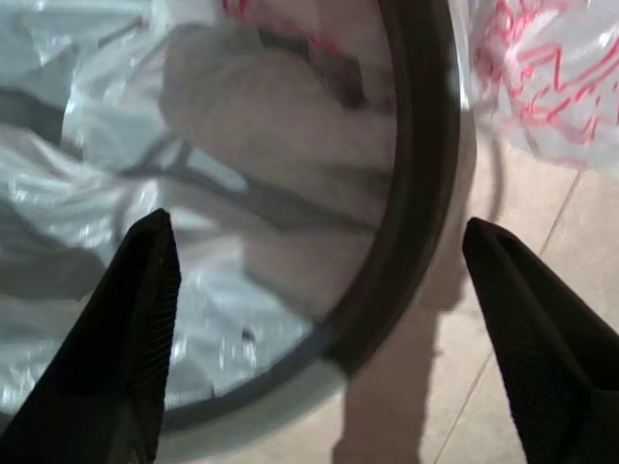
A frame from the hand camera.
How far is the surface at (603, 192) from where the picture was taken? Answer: 0.459 meters
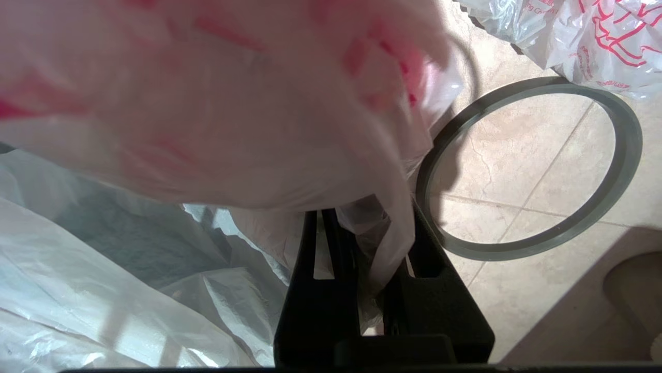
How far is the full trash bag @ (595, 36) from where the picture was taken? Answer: 0.242 meters
